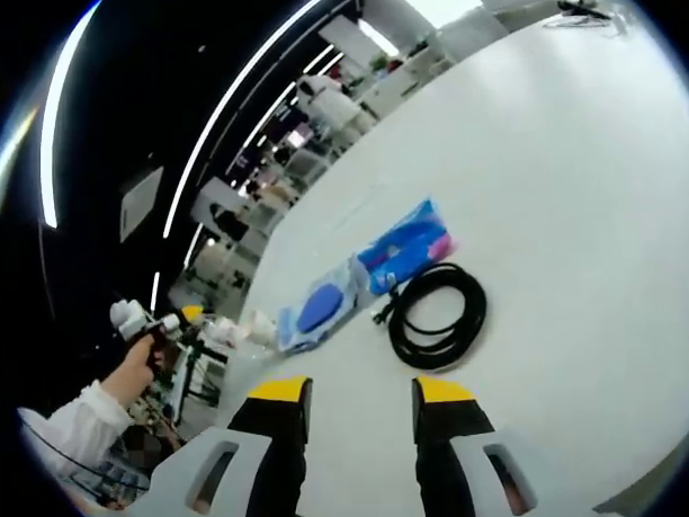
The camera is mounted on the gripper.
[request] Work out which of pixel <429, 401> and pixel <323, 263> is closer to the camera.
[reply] Pixel <429, 401>
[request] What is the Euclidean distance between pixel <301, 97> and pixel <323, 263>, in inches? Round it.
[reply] ~101 inches
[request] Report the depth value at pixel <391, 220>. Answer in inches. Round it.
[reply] ~16 inches
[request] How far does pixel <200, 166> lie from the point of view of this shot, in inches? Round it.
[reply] ~178 inches
